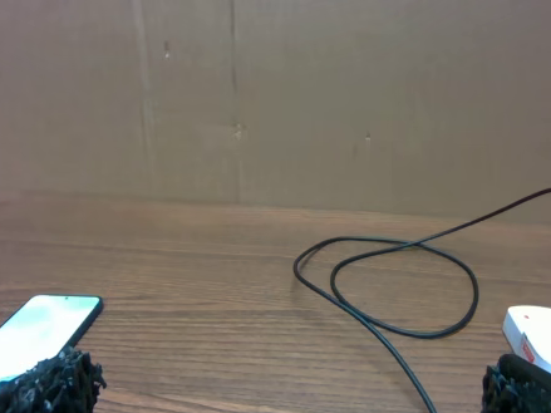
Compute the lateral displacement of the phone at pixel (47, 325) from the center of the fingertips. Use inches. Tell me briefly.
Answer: Roughly 9 inches left for the phone at pixel (47, 325).
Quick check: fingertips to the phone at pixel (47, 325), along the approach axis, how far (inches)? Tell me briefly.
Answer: It's 9 inches.
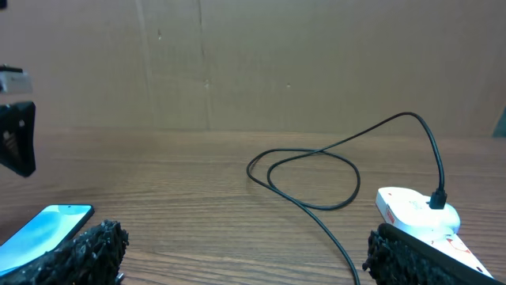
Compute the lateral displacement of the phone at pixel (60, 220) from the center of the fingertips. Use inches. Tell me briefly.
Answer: Roughly 10 inches left for the phone at pixel (60, 220).
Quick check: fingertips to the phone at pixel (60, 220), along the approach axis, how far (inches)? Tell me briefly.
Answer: It's 8 inches.
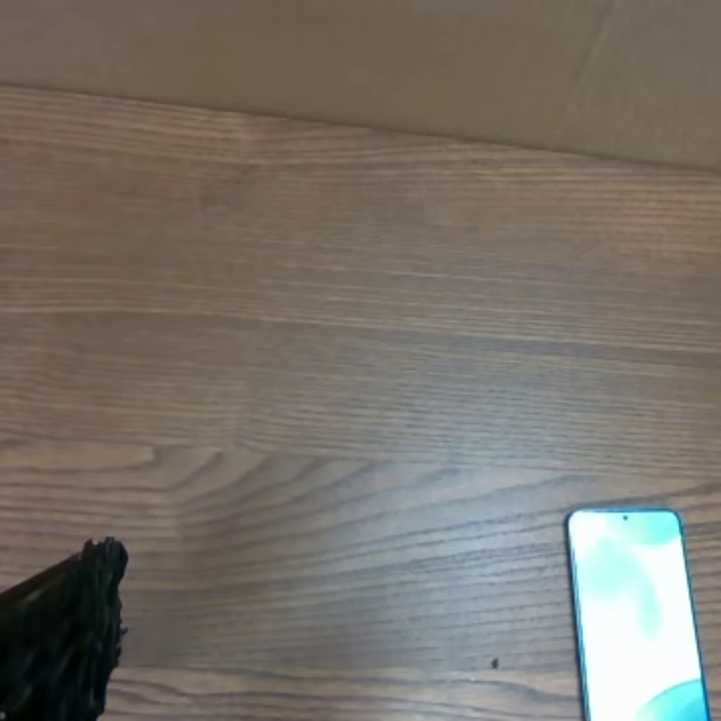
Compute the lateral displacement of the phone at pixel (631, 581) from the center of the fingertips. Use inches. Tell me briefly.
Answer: Roughly 5 inches right for the phone at pixel (631, 581).
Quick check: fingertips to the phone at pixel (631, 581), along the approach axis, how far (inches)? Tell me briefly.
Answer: It's 9 inches.
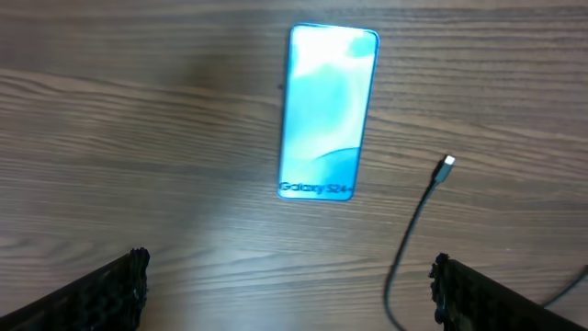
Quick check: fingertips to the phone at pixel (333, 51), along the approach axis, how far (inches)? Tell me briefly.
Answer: It's 8 inches.
